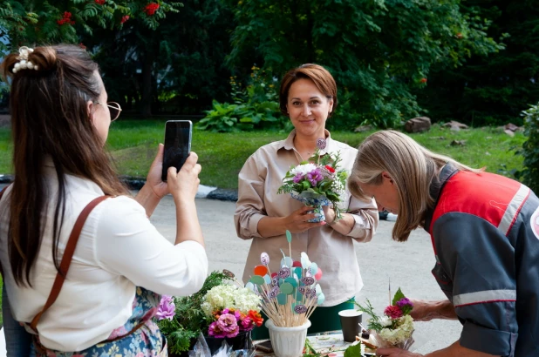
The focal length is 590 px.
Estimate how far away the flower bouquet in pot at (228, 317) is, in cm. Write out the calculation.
Endpoints: (232, 282), (233, 349)
True size ≈ 23.8 cm
Apparent size = √((233 - 232)² + (349 - 282)²) = 67 px
Depth = focal length · true size / apparent size = 590 · 23.8 / 67 = 209.6 cm
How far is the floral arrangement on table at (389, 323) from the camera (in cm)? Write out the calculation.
Endpoints: (390, 298), (408, 348)
True size ≈ 19.1 cm
Apparent size = √((408 - 390)² + (348 - 298)²) = 53 px
Depth = focal length · true size / apparent size = 590 · 19.1 / 53 = 212.6 cm
